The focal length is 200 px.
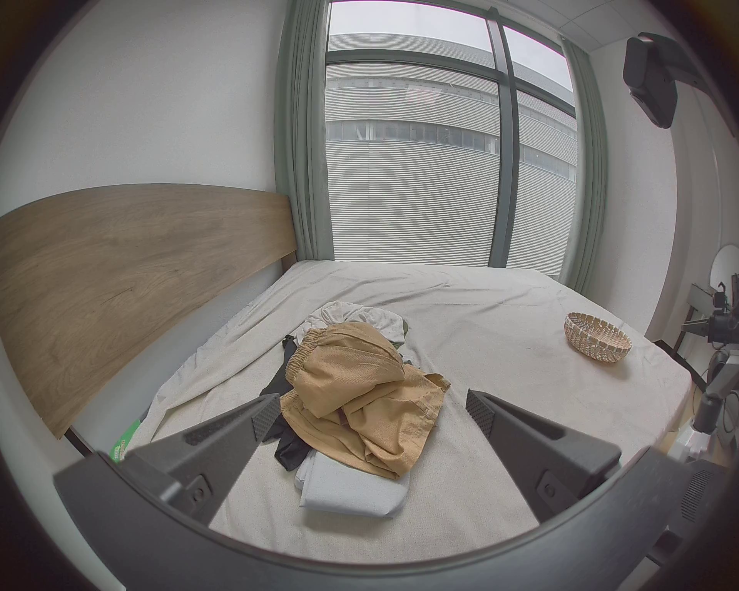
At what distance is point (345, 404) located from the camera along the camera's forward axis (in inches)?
11.56

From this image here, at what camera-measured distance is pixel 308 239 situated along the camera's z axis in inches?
53.25

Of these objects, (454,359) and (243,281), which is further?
(243,281)

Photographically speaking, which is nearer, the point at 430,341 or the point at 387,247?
the point at 430,341

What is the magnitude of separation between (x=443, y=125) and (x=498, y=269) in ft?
3.84

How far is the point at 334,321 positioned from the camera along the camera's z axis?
1.887 ft

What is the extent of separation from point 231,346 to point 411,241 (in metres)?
1.34

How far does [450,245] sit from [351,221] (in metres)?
0.80

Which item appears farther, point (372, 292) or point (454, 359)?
point (372, 292)

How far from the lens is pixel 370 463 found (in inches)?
9.57

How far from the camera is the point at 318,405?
0.27 m

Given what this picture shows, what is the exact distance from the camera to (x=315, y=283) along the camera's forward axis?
977mm

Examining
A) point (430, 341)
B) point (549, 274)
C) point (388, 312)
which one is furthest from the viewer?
point (549, 274)

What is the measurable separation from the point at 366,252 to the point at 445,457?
1388 millimetres

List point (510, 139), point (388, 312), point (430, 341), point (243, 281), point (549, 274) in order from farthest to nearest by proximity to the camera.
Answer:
point (549, 274), point (510, 139), point (243, 281), point (388, 312), point (430, 341)

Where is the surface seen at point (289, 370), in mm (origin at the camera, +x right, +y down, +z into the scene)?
(-133, 127, 311)

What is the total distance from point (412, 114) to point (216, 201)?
1419 millimetres

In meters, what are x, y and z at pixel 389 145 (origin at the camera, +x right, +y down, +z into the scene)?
(0.152, -1.079, 1.222)

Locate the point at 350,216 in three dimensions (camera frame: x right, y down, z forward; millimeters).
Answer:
(-131, -587, 1413)

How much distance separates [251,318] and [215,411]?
15.52 inches

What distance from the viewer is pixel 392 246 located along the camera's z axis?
1490 mm

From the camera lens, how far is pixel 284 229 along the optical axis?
1174 mm

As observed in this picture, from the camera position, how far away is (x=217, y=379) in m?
0.38
